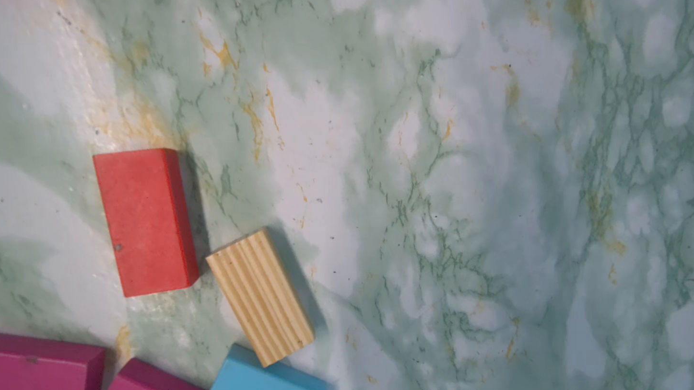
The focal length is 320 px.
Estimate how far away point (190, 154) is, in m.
0.155
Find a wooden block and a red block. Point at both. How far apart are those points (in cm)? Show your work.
Wooden block: at (246, 267), depth: about 15.3 cm
Red block: at (141, 185), depth: about 14.0 cm
Difference across the image: about 5.5 cm
Depth difference = 15.3 - 14.0 = 1.3 cm
Total distance = sqrt(difference across the image^2 + depth difference^2) = sqrt(5.5^2 + 1.3^2) = 5.7 cm
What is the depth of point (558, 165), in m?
0.189
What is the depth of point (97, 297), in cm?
15.7
